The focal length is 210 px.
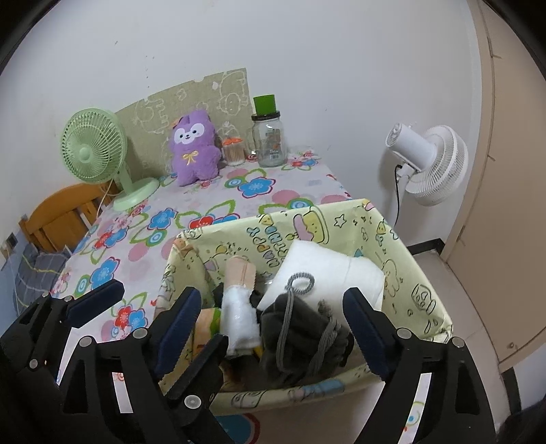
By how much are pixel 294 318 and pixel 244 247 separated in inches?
4.13

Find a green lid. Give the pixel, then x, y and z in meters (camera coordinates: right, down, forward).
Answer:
(264,105), at (-0.016, -0.304, 0.429)

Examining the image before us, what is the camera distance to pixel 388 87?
1.647 ft

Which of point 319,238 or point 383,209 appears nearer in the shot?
point 319,238

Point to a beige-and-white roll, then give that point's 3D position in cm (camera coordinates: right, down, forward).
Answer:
[239,297], at (-2.7, 5.3, 16.9)

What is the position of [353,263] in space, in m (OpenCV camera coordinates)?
(0.065, 0.023, 0.157)

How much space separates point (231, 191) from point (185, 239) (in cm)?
28.3

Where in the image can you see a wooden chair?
(58, 212)

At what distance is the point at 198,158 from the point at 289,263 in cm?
44.4

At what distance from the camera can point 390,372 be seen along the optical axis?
0.053 metres

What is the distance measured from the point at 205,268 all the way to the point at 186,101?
0.552 meters

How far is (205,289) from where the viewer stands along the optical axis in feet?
0.685

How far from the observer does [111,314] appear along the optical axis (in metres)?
0.238

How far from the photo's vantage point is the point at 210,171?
519 millimetres

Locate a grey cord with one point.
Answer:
(325, 343)

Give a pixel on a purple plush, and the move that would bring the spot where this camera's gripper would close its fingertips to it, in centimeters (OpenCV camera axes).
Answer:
(195,150), offset (-20.0, -25.4, 36.4)

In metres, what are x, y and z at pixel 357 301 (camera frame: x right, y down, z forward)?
(0.042, 0.033, 0.093)

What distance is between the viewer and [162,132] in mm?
550

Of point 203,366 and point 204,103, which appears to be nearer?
point 203,366

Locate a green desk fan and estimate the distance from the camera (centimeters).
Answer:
(99, 154), 35.6 centimeters

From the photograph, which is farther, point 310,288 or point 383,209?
point 383,209

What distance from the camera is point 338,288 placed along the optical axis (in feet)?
0.477

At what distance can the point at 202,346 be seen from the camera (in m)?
0.139
